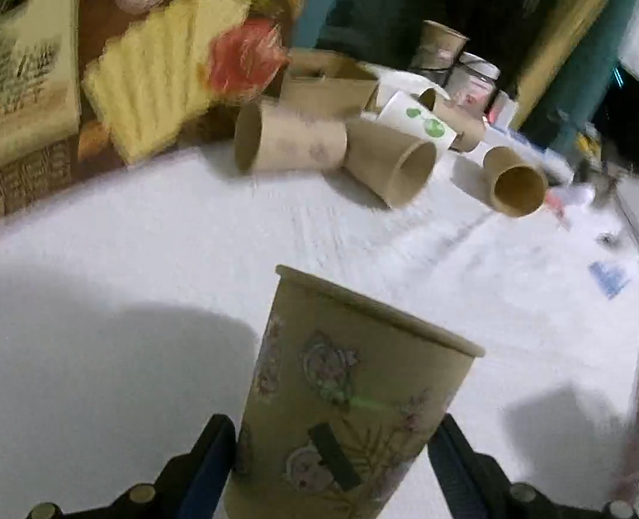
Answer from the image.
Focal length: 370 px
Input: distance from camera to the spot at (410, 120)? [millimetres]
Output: 410 millimetres from the camera.
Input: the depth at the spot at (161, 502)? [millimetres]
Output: It's 62 millimetres away.
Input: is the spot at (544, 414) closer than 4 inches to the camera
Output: no
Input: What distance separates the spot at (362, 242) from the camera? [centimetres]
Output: Estimated at 32.4 centimetres.
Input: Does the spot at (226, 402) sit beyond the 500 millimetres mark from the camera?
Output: no
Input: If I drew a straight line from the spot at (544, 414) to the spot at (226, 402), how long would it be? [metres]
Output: Best guess: 0.257 metres.
